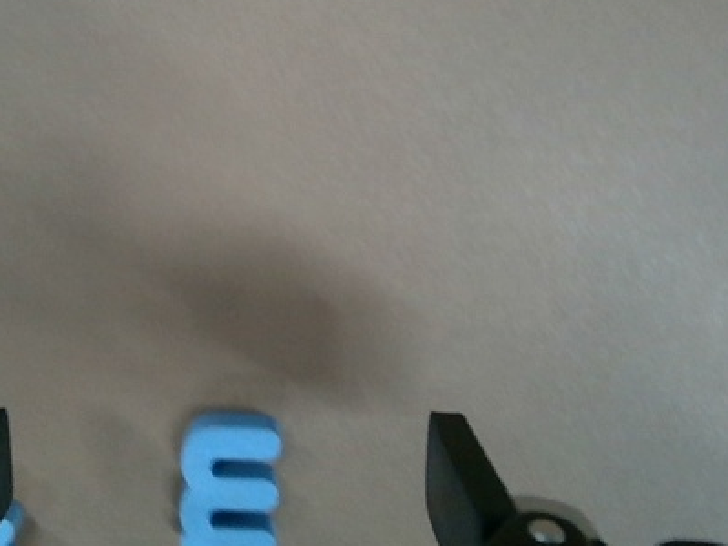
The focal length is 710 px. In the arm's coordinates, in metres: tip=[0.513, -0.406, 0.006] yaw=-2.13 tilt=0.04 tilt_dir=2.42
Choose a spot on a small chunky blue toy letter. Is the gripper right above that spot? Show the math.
Small chunky blue toy letter: at (230, 450)
Going straight down, the gripper lands at: (220, 441)
Gap right in the picture ≈ 0.002 m
Gap up in the picture ≈ -0.002 m
Picture right, in the arm's axes = (cos(yaw), sin(yaw)) = (cos(-2.13), sin(-2.13)) = (-0.531, -0.848)
Picture up, in the arm's axes = (-sin(yaw), cos(yaw)) = (0.848, -0.531)
Move = gap right × picture right + gap up × picture up = 0.002 × (-0.531, -0.848) + (-0.002) × (0.848, -0.531) = (-0.003, -0.001) m
Target = tip + move = (0.513, -0.406) + (-0.003, -0.001) = (0.510, -0.407) m
Distance to move = √((-0.003)² + (-0.001)²) = 0.003 m
Lined up (within 0.02 m)? 0.003 < 0.02, so yes
